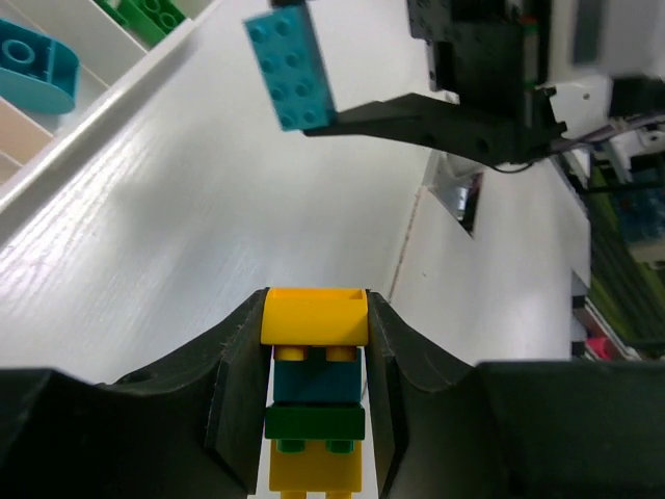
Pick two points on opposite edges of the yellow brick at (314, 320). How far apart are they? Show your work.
Actual size ≈ 1.8 cm
Opposite edges: (314, 288), (314, 345)
Size in the image = 345 − 288 = 57 px
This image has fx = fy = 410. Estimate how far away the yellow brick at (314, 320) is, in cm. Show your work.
Depth = focal length × actual size ÷ size in the image = 410 × 1.8 ÷ 57 = 12.9 cm
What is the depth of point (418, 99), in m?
0.227
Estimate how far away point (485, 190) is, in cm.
68.7
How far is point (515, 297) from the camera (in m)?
0.683
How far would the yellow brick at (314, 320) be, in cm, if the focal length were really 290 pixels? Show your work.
Depth = focal length × actual size ÷ size in the image = 290 × 1.8 ÷ 57 = 9.2 cm
